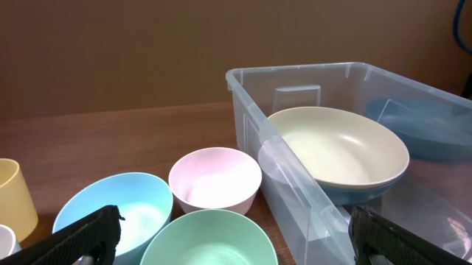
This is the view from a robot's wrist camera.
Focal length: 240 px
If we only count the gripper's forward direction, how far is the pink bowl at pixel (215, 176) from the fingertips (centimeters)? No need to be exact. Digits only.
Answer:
22
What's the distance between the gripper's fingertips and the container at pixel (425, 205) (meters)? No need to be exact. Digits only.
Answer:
0.35
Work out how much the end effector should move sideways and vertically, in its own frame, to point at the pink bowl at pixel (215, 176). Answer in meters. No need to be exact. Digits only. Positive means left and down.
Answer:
[+0.03, +0.14]
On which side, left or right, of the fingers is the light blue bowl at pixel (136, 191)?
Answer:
left
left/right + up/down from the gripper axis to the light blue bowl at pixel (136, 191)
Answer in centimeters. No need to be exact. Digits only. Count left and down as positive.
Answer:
[+13, +13]
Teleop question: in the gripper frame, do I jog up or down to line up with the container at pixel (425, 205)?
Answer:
down
